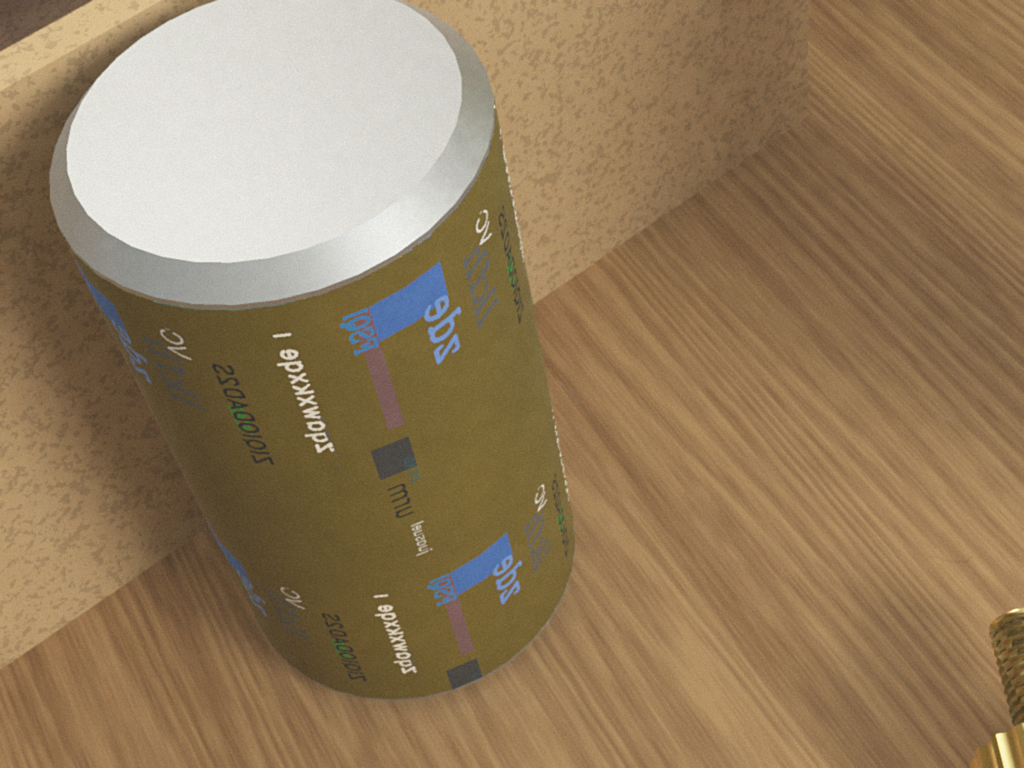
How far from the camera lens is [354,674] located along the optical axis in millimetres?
299

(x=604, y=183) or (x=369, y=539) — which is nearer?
(x=369, y=539)

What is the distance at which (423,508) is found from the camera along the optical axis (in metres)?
0.26

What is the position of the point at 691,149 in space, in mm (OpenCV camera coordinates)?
(41, -53, 371)

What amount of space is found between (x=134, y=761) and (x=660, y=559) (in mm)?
108

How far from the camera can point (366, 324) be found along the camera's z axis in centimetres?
22.5

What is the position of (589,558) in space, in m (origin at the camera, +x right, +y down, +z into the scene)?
(0.015, 0.035, 0.324)

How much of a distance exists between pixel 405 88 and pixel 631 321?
0.14 m

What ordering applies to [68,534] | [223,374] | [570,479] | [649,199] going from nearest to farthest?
[223,374], [68,534], [570,479], [649,199]

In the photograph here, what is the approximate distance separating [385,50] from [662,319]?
0.446 feet

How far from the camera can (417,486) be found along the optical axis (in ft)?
0.84

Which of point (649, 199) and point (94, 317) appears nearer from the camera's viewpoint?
point (94, 317)

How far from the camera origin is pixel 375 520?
0.26 m

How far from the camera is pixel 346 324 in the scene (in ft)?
0.73

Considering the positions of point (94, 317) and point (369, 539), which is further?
point (94, 317)

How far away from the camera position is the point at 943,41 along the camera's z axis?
403mm

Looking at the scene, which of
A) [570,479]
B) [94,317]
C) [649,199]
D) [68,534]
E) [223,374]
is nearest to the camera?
[223,374]

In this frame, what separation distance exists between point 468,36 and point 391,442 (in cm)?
9.6

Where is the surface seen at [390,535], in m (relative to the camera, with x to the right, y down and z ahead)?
(-0.020, 0.024, 0.263)

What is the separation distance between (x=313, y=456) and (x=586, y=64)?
12.4 cm

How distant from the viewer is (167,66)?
0.799 ft

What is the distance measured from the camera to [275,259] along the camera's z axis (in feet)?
0.71

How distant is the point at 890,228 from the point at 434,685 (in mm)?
150
